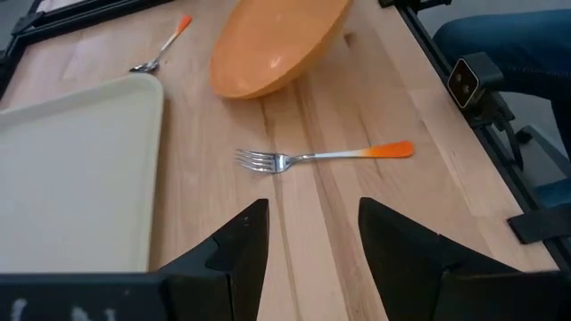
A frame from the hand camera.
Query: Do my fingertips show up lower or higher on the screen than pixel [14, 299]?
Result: higher
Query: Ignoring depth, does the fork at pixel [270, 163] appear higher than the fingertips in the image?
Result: yes
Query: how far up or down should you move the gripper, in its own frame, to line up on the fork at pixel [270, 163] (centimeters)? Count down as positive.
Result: 6.5
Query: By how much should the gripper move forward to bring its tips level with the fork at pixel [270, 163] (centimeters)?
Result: 23.5
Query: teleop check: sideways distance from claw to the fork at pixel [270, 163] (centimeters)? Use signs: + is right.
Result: -3.2
